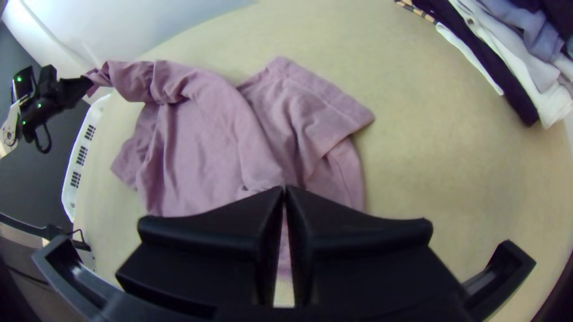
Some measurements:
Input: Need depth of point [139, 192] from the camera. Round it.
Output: About 0.23 m
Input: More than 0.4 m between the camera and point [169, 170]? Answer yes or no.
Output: No
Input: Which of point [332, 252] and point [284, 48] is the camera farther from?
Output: Point [284, 48]
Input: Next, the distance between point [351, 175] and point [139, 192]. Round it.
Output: About 0.28 m
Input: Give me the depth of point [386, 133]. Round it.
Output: About 0.18 m
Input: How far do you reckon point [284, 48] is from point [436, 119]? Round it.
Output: About 0.22 m
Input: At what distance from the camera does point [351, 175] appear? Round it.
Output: About 0.17 m
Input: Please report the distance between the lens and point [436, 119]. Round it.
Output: About 0.17 m
